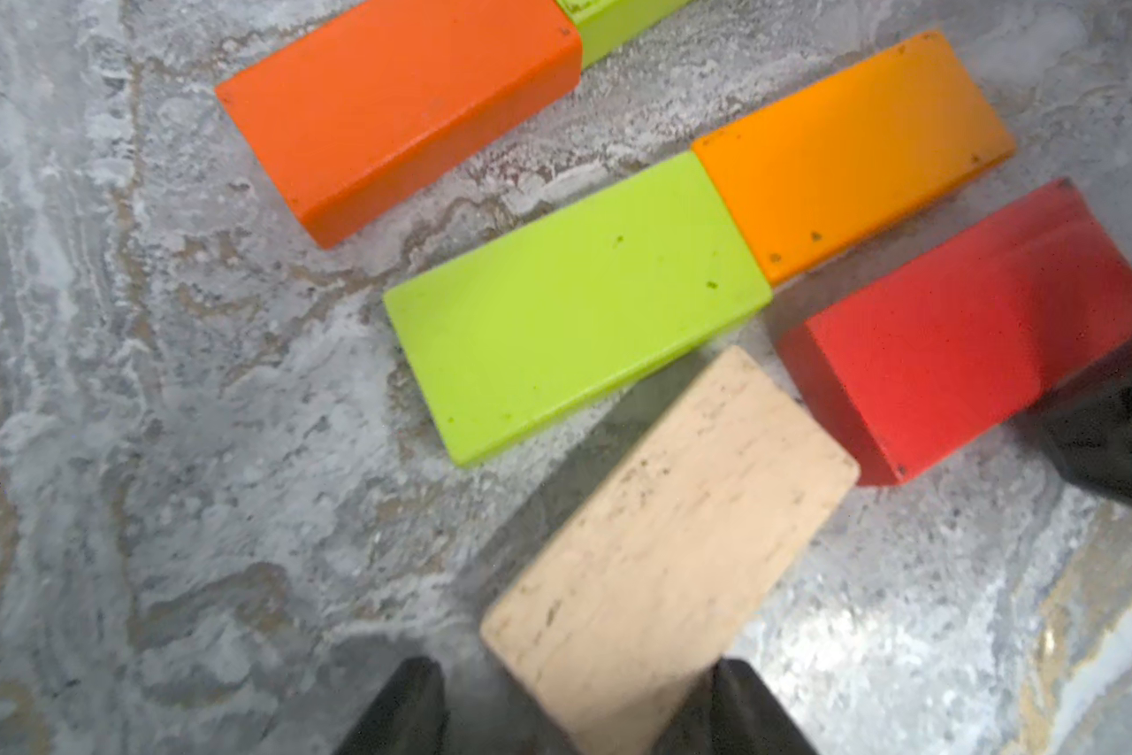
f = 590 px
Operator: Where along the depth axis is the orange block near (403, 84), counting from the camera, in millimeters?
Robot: Roughly 96 mm.
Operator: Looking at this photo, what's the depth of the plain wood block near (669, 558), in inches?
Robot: That's 3.3 in.
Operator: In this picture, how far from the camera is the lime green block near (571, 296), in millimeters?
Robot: The lime green block near (571, 296) sits about 91 mm away.
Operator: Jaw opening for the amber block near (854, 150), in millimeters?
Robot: Somewhere near 26 mm.
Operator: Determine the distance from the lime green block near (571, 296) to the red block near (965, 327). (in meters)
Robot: It's about 0.061 m.
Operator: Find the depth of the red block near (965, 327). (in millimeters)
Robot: 91 mm, roughly.
